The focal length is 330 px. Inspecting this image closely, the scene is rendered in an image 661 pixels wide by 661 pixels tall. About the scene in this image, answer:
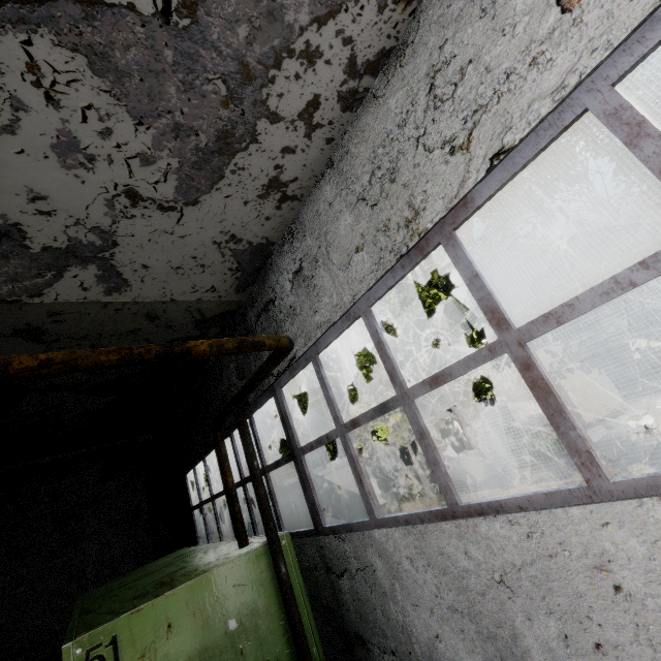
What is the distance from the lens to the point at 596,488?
2.31 meters

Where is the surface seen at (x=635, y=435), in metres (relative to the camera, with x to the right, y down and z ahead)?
(13.39, 4.60, 14.50)

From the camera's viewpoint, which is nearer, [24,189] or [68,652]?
[68,652]

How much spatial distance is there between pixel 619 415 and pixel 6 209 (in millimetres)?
27116

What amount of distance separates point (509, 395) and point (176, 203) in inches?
1043

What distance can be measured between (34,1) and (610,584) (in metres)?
5.56

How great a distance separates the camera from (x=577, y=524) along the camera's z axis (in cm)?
237

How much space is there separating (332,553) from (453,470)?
682 inches

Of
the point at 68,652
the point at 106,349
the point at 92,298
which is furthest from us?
the point at 92,298

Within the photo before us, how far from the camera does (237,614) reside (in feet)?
10.5

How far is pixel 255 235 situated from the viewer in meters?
5.03

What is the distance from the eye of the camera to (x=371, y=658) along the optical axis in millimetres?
4254

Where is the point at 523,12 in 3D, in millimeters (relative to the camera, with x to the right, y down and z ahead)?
(1416, -2335, 2430)

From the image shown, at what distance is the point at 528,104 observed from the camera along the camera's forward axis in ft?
8.02

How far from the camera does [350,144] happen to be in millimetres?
3928

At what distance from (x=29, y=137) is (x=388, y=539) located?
17.7ft

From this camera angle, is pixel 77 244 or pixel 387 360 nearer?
pixel 387 360

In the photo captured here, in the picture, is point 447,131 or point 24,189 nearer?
point 447,131

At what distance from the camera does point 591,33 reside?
213 cm

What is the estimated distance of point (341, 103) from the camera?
12.0ft

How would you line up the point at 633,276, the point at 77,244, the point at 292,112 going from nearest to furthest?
the point at 633,276 → the point at 292,112 → the point at 77,244

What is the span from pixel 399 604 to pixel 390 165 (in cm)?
490

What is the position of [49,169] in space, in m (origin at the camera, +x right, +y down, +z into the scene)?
(-2.72, -1.55, 3.19)
